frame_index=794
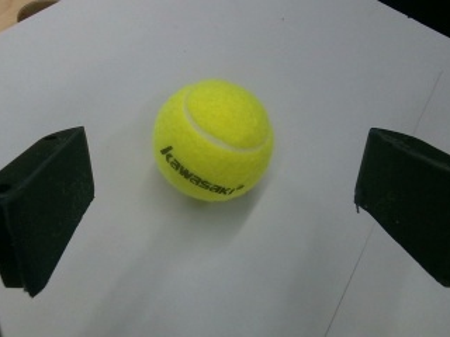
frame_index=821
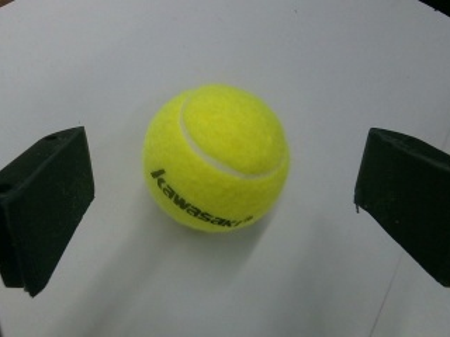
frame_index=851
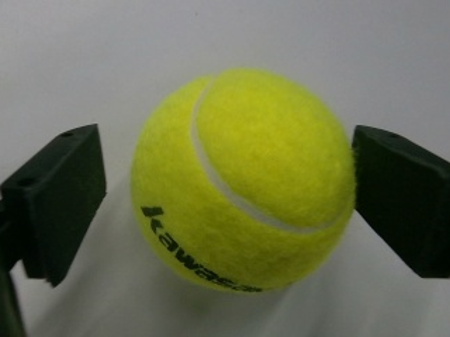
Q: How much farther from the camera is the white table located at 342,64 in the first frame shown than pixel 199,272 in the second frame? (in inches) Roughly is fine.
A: 5
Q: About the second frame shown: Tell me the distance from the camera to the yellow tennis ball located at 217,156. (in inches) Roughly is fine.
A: 4
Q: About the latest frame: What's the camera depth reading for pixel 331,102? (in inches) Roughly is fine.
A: 6
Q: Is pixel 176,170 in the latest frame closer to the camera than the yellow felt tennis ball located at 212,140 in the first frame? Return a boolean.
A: true
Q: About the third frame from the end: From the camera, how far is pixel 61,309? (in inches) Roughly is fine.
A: 6
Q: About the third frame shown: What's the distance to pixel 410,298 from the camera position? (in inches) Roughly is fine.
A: 5
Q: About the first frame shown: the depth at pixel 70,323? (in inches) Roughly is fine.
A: 6
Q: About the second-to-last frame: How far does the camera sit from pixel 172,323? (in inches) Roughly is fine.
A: 5
